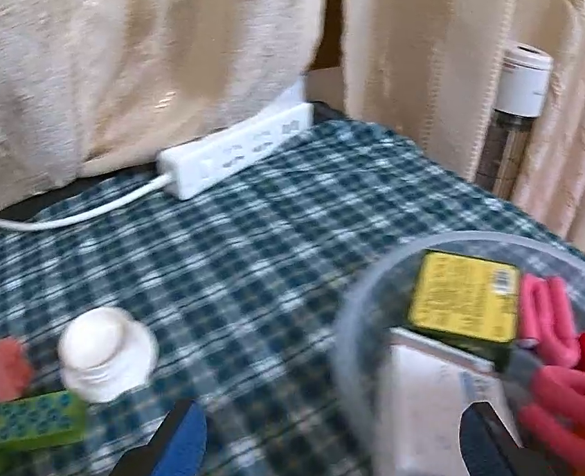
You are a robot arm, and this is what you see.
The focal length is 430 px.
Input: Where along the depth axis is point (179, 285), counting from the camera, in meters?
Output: approx. 0.300 m
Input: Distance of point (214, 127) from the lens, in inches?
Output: approx. 15.2 in
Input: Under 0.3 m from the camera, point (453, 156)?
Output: no
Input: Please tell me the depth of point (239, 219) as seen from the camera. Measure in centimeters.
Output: approx. 36.1 cm
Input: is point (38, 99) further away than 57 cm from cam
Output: no
